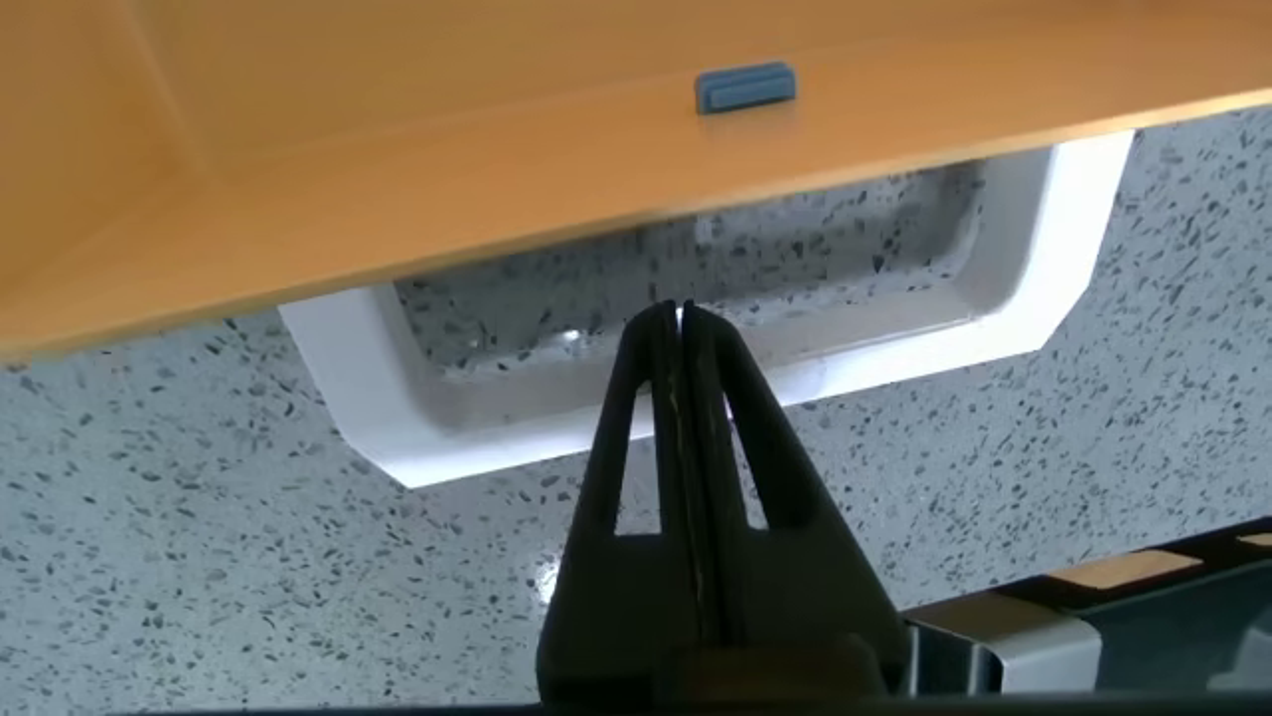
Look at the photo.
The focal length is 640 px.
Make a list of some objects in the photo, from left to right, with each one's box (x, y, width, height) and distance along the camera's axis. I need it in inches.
white plastic tray: [280, 131, 853, 356], 4.7 in
small blue block: [696, 62, 101, 51], 4.0 in

